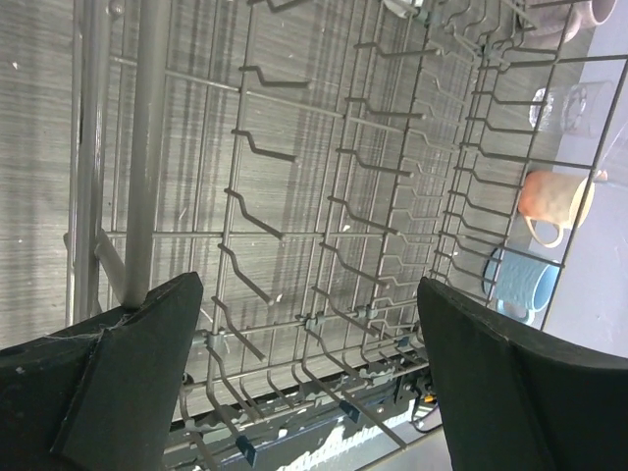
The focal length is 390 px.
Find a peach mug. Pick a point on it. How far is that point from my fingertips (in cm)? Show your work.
Where the fingertips would meet: at (308, 281), depth ≈ 14.9 cm
Peach mug: at (552, 195), depth ≈ 61.9 cm
Forward = object depth − fingertip depth = 61.9 − 14.9 = 47.0 cm
Right of the fingertips ≈ 39.0 cm
Down from the fingertips ≈ -8.4 cm
Distance = √(forward² + right² + down²) = √(47.0² + 39.0² + (-8.4)²) = 61.6 cm
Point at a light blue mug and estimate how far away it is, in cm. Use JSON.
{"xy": [526, 280], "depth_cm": 62.0}
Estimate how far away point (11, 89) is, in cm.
22.5
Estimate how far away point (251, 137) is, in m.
0.329
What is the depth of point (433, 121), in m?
0.470
